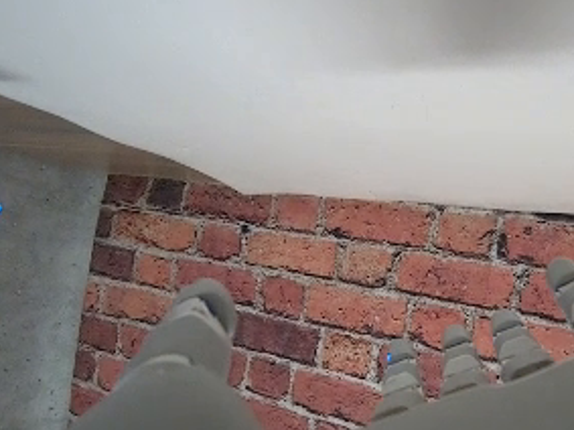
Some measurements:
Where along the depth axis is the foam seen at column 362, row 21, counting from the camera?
I'd estimate 0.257 m.

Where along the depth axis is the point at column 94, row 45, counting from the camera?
I'd estimate 0.384 m.

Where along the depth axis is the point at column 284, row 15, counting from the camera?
I'd estimate 0.275 m.

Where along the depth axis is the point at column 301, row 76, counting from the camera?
I'd estimate 0.340 m.

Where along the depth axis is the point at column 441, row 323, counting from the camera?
I'd estimate 0.640 m.

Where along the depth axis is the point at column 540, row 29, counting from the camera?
I'd estimate 0.212 m.

